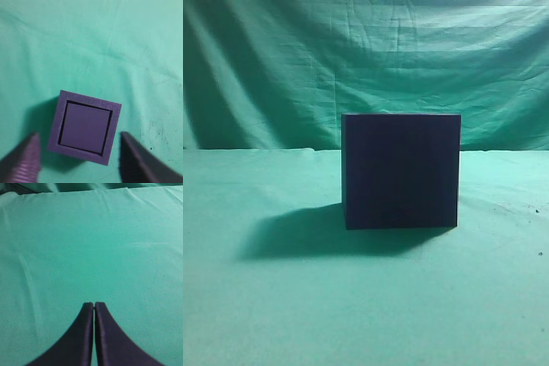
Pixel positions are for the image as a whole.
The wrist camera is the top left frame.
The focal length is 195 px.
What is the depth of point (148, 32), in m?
0.318
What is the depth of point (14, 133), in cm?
33.1
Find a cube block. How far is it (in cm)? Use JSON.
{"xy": [85, 127], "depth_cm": 24.5}
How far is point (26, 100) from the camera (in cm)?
33.1
